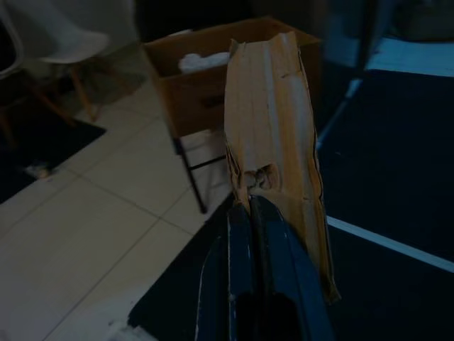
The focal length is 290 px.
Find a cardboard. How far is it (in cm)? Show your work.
Pixel: (268, 120)
Endpoints: (231, 178), (318, 165)
Size in the image = √((318 - 231)² + (178 - 165)²) = 88 px
Physical size ≈ 3.7 cm
Distance from the camera = focal length × physical size / size in the image = 290 × 3.7 / 88 = 12.2 cm
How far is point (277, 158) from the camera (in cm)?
12.1
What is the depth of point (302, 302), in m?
0.064
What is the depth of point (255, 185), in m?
0.120
